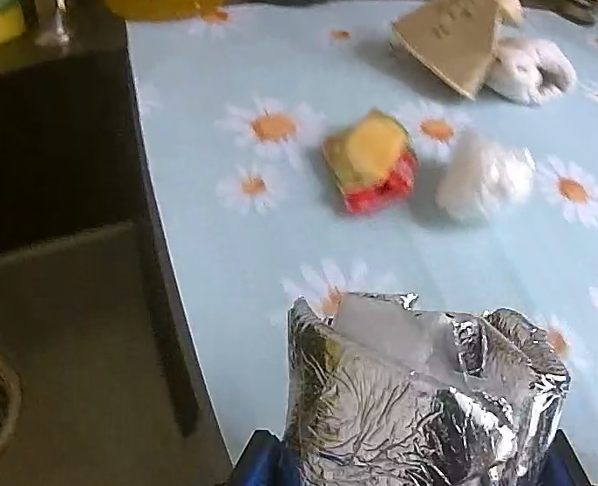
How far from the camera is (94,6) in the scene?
405mm

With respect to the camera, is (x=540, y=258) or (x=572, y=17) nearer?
(x=540, y=258)

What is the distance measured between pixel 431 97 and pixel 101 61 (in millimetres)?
249

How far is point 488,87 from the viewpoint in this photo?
1.270 feet

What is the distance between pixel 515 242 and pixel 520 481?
0.221m

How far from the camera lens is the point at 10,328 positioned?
435mm

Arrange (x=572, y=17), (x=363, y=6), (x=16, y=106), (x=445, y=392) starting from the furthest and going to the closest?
(x=572, y=17)
(x=363, y=6)
(x=16, y=106)
(x=445, y=392)

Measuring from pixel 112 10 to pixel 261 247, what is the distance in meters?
0.275

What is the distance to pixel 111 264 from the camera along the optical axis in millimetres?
480

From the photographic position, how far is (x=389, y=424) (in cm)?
8.9

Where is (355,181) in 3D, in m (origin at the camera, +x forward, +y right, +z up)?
(0.281, 0.029, 0.033)

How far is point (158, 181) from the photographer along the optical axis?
28.5 cm

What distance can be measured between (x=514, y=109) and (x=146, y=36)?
28.4 cm

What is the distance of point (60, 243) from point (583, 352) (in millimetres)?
450

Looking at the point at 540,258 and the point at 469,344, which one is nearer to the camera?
the point at 469,344

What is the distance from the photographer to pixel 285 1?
0.431 metres

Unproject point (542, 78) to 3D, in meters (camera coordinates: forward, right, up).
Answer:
(0.375, 0.182, 0.133)

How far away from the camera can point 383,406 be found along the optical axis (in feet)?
0.297

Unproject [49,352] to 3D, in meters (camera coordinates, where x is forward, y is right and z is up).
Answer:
(0.427, -0.221, -0.086)

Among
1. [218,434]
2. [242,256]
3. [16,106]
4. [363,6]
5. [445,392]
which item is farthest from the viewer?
[363,6]

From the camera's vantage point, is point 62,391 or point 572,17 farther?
point 572,17

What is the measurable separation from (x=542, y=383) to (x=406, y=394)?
0.026 m

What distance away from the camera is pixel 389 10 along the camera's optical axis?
1.490 ft
